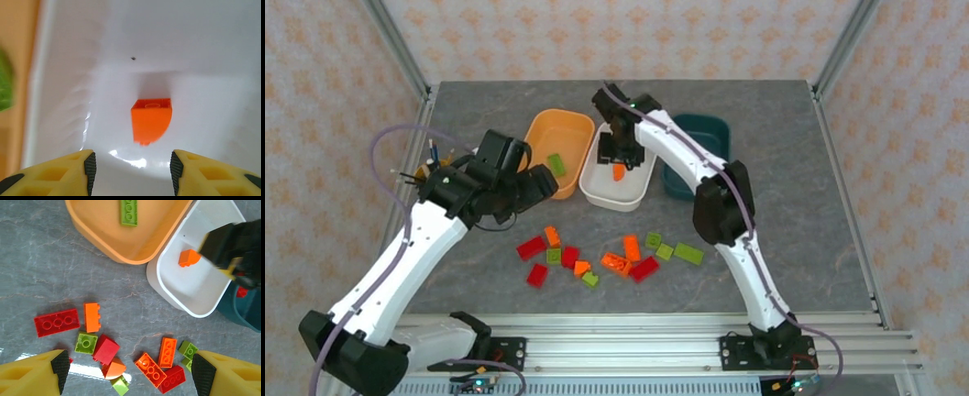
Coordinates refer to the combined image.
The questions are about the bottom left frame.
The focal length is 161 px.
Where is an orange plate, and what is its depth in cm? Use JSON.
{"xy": [151, 370], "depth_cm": 32.1}
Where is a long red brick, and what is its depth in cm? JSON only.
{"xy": [56, 322], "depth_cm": 25.4}
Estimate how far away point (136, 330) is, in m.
0.330
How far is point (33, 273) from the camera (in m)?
0.256
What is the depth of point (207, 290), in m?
0.359
